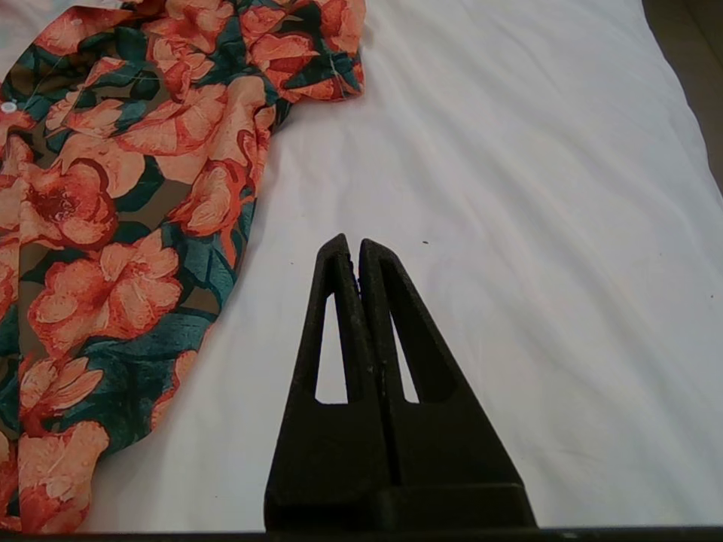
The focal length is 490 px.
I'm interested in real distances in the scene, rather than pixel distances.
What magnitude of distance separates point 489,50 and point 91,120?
36.6 centimetres

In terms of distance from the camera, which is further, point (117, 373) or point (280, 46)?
point (280, 46)

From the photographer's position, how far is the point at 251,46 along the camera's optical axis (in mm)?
427

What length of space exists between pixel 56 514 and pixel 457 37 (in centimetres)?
48.9

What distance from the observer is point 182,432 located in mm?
265

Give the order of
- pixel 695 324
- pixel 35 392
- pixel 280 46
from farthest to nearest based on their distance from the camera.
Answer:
pixel 280 46
pixel 695 324
pixel 35 392

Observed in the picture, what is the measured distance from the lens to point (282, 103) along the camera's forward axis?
0.396 metres

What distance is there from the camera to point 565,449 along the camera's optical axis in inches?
10.58

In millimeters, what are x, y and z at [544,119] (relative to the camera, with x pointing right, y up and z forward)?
(150, 126, 412)

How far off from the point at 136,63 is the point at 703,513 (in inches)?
20.61

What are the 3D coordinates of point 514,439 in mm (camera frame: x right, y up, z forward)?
(83, -93, 270)

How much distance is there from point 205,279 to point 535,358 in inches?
8.26

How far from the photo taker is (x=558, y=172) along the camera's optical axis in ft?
1.242

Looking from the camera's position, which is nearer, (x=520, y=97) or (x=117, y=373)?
(x=117, y=373)

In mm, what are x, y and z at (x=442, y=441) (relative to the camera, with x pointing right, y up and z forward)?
(12, -26, 74)

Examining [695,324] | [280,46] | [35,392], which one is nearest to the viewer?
[35,392]

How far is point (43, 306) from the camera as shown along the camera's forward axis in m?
0.285

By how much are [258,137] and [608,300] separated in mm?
273

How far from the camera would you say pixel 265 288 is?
32.0 cm

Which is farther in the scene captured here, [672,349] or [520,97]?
[520,97]

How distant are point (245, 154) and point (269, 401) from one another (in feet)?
0.590

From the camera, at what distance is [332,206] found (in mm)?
362

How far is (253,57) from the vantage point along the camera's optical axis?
0.419 m
